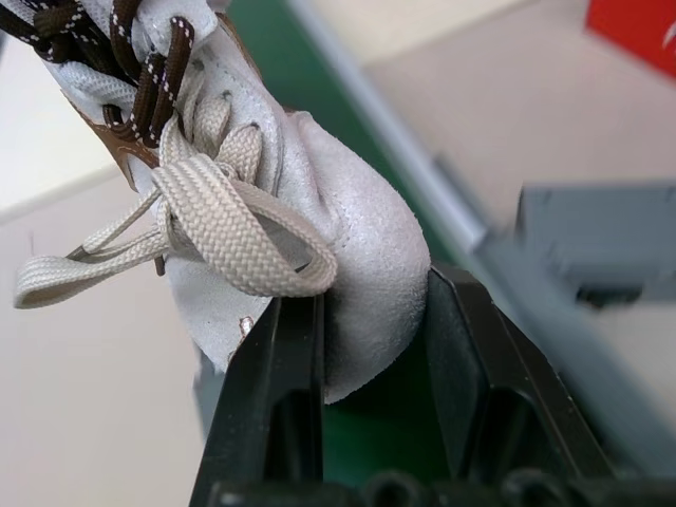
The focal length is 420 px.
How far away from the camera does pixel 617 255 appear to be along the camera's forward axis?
14.4 cm

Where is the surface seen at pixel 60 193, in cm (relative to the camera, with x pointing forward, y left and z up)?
(31.4, 21.0, 4.5)

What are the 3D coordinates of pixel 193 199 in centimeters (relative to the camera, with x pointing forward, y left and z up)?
(7.3, 2.5, 0.9)

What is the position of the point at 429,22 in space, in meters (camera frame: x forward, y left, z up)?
(0.287, -0.064, 0.160)

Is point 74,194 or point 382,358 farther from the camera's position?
point 74,194

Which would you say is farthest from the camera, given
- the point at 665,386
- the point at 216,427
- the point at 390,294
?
the point at 665,386

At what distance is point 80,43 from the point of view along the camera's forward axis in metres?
0.097

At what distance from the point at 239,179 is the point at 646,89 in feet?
0.745

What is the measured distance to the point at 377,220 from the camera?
8.7 cm

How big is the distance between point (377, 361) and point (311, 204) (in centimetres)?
3.6

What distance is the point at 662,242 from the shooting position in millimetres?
136

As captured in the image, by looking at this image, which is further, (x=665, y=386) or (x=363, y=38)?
(x=363, y=38)

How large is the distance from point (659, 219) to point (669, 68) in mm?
121

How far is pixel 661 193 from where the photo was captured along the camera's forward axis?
0.467ft

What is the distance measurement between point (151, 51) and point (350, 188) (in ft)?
0.184

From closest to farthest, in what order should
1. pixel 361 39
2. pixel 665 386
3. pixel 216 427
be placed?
pixel 216 427
pixel 665 386
pixel 361 39

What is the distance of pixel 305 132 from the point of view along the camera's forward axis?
0.104 metres

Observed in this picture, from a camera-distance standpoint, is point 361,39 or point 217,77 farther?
point 361,39

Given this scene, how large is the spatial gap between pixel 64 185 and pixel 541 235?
1.088 feet

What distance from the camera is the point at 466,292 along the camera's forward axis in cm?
7.7

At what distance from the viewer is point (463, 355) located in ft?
0.227

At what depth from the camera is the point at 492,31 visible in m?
0.265
